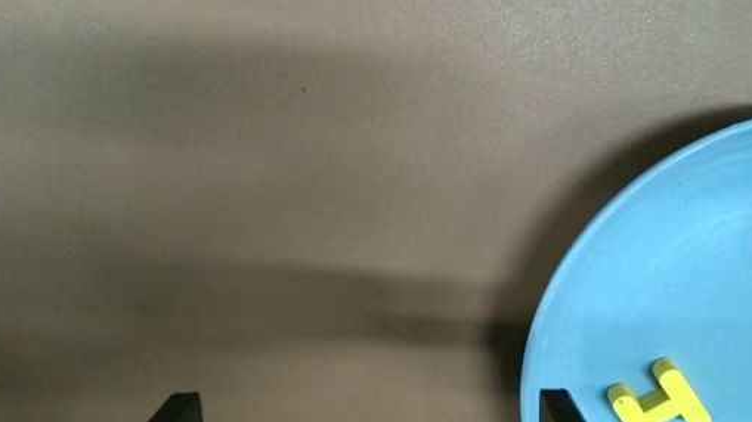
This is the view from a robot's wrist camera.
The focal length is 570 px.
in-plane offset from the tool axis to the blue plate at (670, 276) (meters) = 0.11 to the right, then 0.02 up
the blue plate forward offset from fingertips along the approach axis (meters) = 0.05
